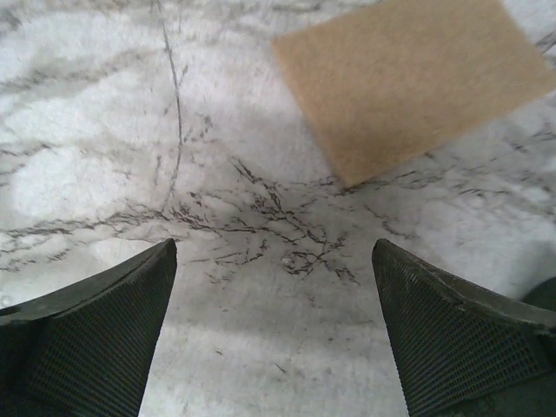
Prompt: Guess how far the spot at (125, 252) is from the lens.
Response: Looks like 183 mm.

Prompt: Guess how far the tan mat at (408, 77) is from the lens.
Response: Looks like 202 mm.

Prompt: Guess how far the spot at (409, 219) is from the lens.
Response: Looks like 191 mm.

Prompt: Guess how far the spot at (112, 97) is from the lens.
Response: Looks like 203 mm.

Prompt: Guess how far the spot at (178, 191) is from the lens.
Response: Looks like 191 mm.

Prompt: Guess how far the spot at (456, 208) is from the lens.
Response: Looks like 193 mm.

